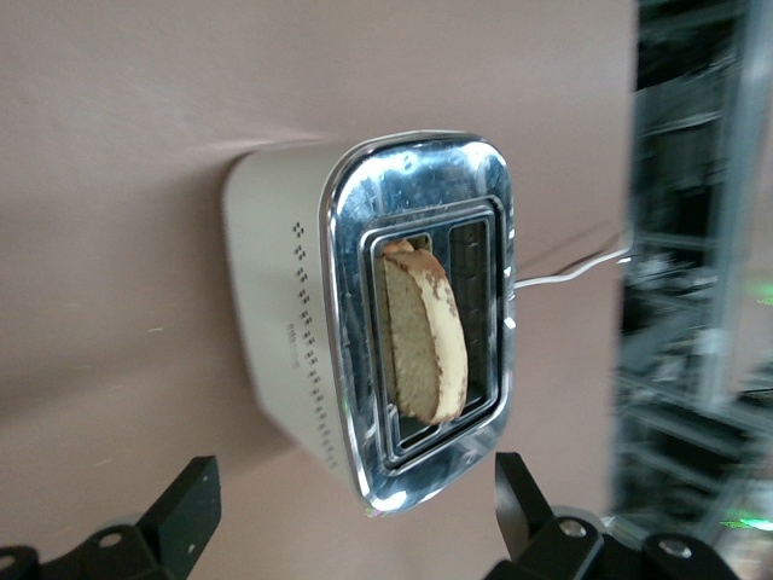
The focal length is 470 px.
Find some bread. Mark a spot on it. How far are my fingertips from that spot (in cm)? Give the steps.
Where the fingertips would meet: pixel (358, 462), depth: about 16.4 cm
Bread: pixel (425, 344), depth: about 25.3 cm
Forward = object depth - fingertip depth = 25.3 - 16.4 = 8.9 cm
Right of the fingertips: about 3.0 cm
Down from the fingertips: about -3.1 cm
Total distance = sqrt(forward^2 + right^2 + down^2) = sqrt(8.9^2 + 3.0^2 + (-3.1)^2) = 9.9 cm
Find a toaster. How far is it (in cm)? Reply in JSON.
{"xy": [289, 326], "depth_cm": 30.6}
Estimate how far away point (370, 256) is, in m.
0.26
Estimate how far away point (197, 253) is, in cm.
37.3
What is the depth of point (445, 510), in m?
0.64
